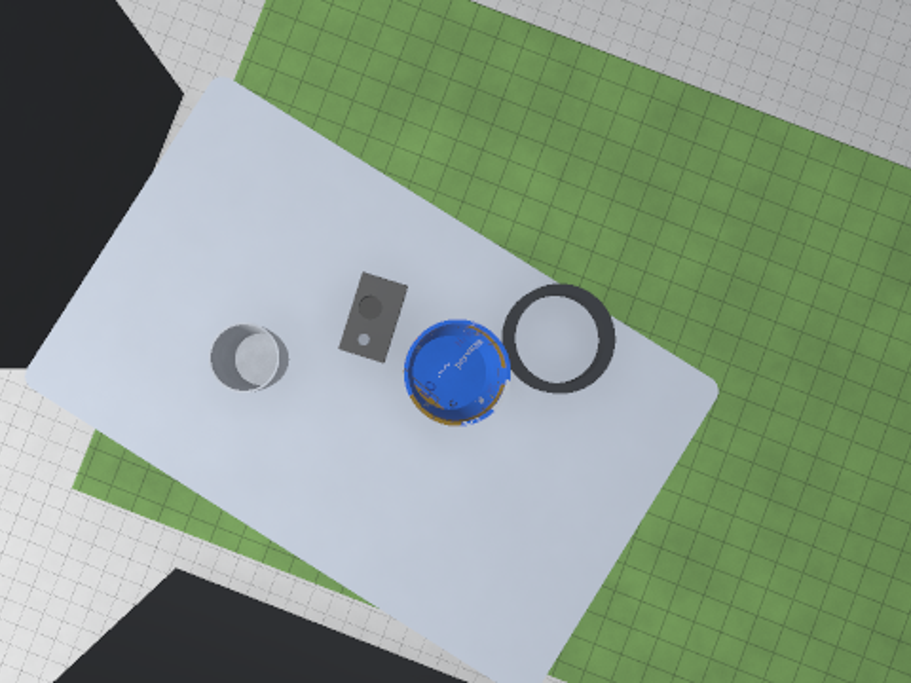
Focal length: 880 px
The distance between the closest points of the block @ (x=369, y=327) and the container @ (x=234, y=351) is 43mm.
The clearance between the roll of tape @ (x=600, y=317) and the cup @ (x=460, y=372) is 12mm.
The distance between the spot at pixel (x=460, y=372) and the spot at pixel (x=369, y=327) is 95mm.
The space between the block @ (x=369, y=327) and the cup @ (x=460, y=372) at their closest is 16mm.
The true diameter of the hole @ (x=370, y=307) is 20mm.
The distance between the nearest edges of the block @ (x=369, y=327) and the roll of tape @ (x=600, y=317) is 89mm.
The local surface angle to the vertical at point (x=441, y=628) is 90°.
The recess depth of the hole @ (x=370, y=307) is 13mm.
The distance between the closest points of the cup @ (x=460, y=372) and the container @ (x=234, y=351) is 96mm.
